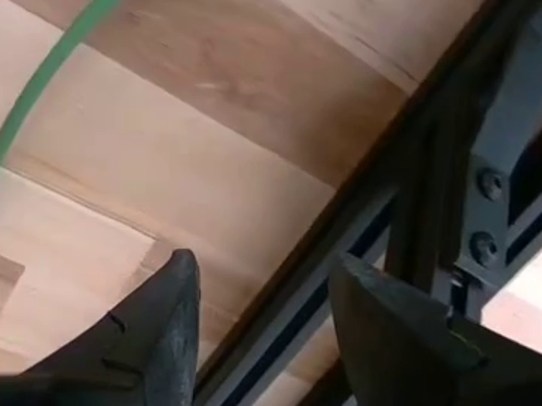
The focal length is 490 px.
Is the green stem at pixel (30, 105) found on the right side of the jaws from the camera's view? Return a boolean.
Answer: false
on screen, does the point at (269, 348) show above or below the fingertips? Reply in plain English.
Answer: In the image, the point at (269, 348) is below the fingertips.
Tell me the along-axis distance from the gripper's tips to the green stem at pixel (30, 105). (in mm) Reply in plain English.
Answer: Something like 64mm.
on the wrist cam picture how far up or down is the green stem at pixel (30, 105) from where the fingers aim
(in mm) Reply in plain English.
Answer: That's 24mm up, gripper frame.
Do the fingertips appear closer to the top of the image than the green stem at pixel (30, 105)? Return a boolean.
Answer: False.
